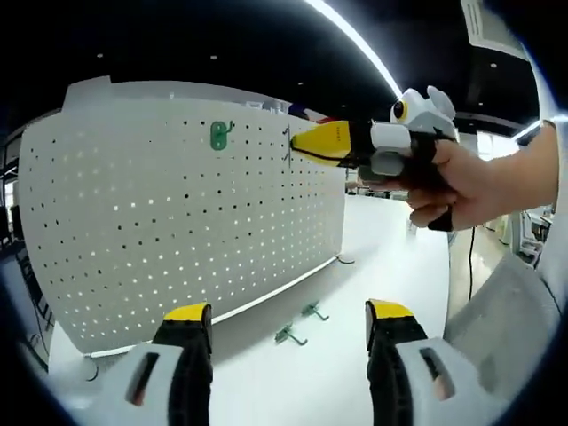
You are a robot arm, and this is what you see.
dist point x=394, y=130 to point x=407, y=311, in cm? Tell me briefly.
Best guess: 12.8cm.
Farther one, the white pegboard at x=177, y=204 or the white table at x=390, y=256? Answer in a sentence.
The farther one is the white table.
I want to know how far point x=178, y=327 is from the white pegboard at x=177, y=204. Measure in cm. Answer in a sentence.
They're about 19.1cm apart.
